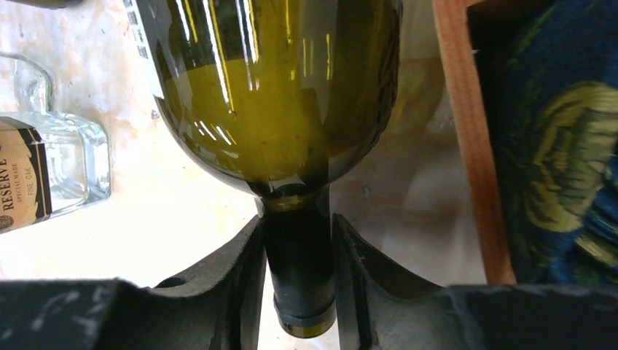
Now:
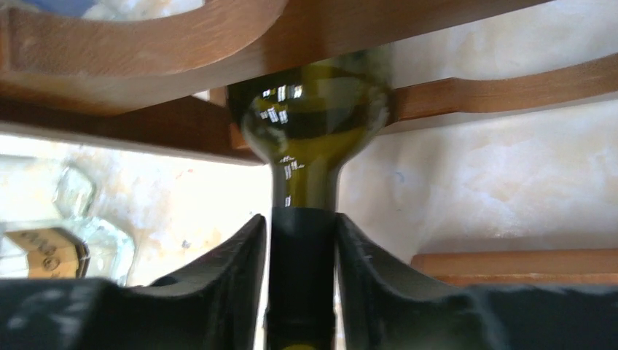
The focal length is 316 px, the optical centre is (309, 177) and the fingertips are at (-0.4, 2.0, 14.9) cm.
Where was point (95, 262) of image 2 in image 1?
[57, 151]
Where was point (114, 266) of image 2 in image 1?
[87, 161]
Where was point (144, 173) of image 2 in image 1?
[91, 40]
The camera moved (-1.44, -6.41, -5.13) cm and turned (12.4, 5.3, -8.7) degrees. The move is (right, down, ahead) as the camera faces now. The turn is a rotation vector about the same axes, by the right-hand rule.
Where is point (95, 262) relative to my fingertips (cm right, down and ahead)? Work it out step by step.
In image 1: (57, 151)
Lens distortion: small
With the camera's turn undone = (57, 151) rotated by (-12.4, -5.3, 8.7) degrees = (10, 177)
Disparity in x = 10 - 95 = -85 px
Pixels from centre = 10 - 309 = -299 px
Depth = (focal length * move right - pixels from centre * move ahead) / disparity = (316 * (-1.44) - (-299) * (-5.13)) / (-85) = (-455.04 - 1533.87) / (-85) = -1988.91 / (-85) = 23.4 cm
Right of the camera ~ -16.1 cm
Down from the camera ~ 6.4 cm
From the fingertips = (right, down, depth) - fingertips = (-16.1, 6.4, 23.4) - (-0.4, 2.0, 14.9) = (-15.7, 4.4, 8.5) cm
Between the fingers? no
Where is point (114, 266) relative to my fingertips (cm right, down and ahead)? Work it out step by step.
In image 1: (87, 161)
Lens distortion: small
With the camera's turn undone = (87, 161) rotated by (-12.4, -5.3, 8.7) degrees = (40, 192)
Disparity in x = 40 - 114 = -74 px
Pixels from centre = 40 - 309 = -269 px
Depth = (focal length * move right - pixels from centre * move ahead) / disparity = (316 * (-1.44) - (-269) * (-5.13)) / (-74) = (-455.04 - 1379.97) / (-74) = -1835.01 / (-74) = 24.8 cm
Right of the camera ~ -15.4 cm
Down from the camera ~ 7.1 cm
From the fingertips = (right, down, depth) - fingertips = (-15.4, 7.1, 24.8) - (-0.4, 2.0, 14.9) = (-15.0, 5.1, 9.9) cm
Between the fingers? no
